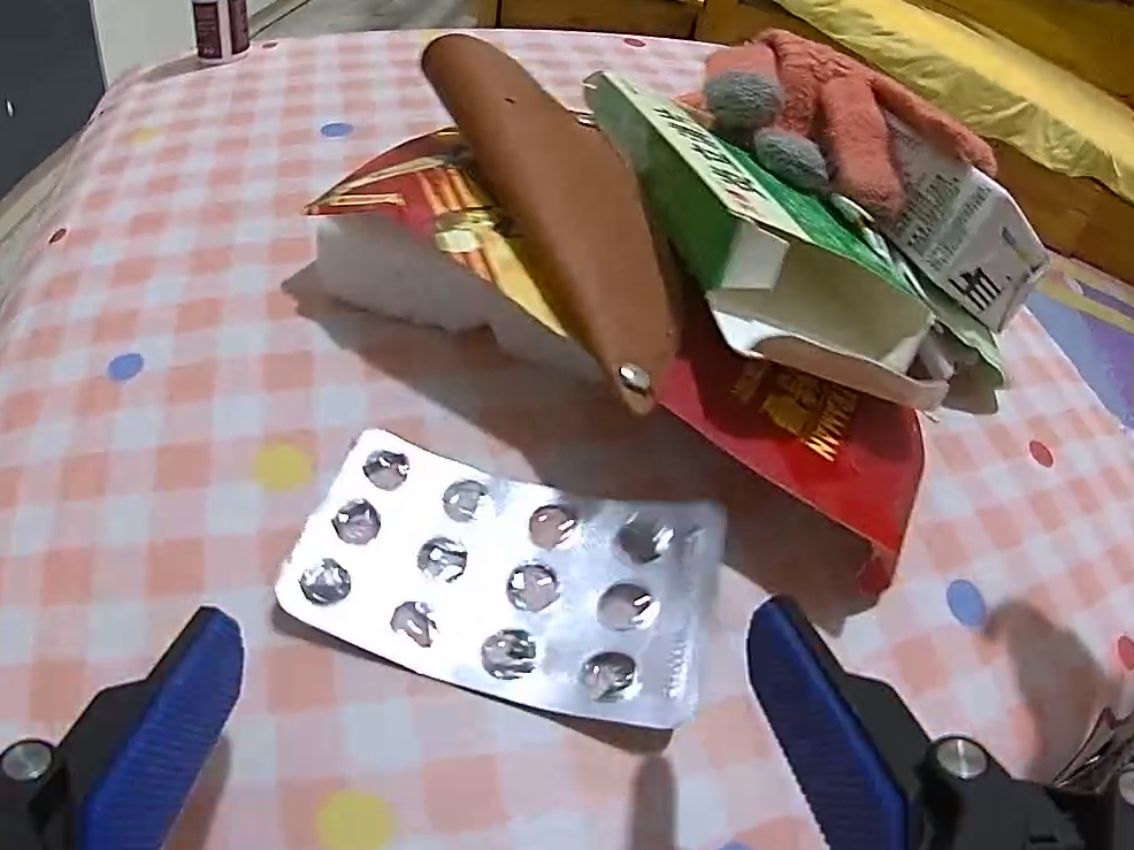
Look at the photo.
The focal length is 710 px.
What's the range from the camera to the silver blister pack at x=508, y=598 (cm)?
The silver blister pack at x=508, y=598 appears at a camera distance of 15.7 centimeters.
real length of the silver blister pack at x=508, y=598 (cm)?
The length of the silver blister pack at x=508, y=598 is about 9.6 centimeters.
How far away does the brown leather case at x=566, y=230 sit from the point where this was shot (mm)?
The camera sees the brown leather case at x=566, y=230 at a depth of 177 millimeters.
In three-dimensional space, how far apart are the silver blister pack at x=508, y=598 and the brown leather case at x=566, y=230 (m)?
Straight-line distance, the silver blister pack at x=508, y=598 to the brown leather case at x=566, y=230: 0.093 meters.
